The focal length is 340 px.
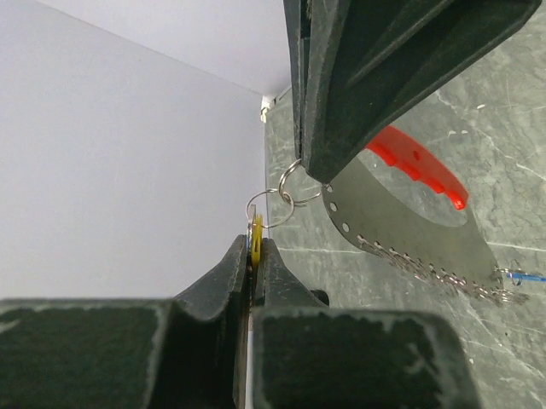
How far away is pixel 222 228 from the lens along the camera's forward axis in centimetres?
66.3

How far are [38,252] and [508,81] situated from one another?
630 mm

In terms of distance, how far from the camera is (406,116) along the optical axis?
1.515 feet

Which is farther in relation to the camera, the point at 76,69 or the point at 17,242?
the point at 76,69

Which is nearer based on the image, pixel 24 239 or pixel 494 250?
pixel 494 250

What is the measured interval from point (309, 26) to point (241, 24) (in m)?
0.613

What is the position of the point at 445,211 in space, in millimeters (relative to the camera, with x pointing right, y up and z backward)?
(206, -6, -394)

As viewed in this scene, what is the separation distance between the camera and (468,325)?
0.353 metres

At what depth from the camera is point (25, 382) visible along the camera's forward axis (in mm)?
31

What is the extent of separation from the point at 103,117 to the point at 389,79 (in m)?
0.593

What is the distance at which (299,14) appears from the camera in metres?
0.096

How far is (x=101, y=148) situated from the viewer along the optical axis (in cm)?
56.4

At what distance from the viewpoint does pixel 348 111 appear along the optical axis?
0.105 meters

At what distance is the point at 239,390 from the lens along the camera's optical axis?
0.259ft

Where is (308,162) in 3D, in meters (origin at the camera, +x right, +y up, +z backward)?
(0.013, 0.015, -0.117)

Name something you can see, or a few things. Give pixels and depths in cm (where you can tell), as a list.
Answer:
- beaded chain (426, 271)
- blue key (519, 275): 32.2 cm
- gold key (256, 230): 12.8 cm
- red tag (420, 164)

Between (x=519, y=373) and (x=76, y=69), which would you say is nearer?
(x=519, y=373)

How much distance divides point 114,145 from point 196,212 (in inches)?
7.32
